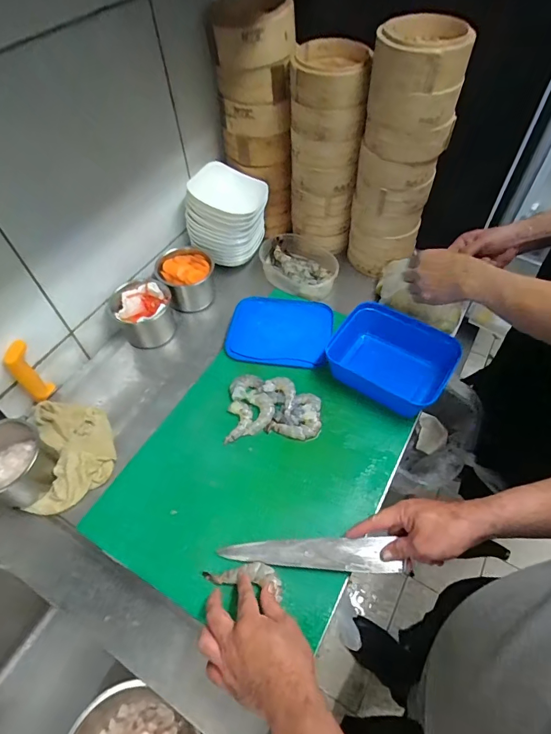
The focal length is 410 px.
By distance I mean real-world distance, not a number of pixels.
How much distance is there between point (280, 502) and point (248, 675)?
0.751 feet

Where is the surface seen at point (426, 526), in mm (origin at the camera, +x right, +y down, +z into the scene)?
(190, 202, 513)

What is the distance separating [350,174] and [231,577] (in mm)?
785

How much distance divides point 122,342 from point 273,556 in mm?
544

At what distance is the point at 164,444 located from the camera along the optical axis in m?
0.698

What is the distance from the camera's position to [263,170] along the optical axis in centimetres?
90.6

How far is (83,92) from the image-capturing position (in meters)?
0.773

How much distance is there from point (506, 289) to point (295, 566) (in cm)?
47.8

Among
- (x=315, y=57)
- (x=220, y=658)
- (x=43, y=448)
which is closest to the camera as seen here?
(x=220, y=658)

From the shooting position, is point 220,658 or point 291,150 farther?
point 291,150

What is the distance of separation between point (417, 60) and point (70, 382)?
0.821m

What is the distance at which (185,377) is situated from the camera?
80.3 cm

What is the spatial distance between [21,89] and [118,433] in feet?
2.159

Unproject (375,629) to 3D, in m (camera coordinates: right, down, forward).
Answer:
(0.324, 0.852, 1.319)

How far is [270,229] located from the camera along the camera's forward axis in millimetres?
1026

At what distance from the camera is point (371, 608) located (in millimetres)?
1377

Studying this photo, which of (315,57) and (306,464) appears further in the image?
(315,57)

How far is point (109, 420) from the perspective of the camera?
736 mm

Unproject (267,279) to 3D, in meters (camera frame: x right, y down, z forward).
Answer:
(-0.020, -0.211, 0.975)

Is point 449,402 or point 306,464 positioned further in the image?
point 449,402

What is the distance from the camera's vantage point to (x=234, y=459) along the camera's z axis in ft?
2.180

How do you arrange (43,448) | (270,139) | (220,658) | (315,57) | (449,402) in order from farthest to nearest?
(449,402)
(270,139)
(315,57)
(43,448)
(220,658)

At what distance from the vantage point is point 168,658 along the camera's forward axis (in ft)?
1.799
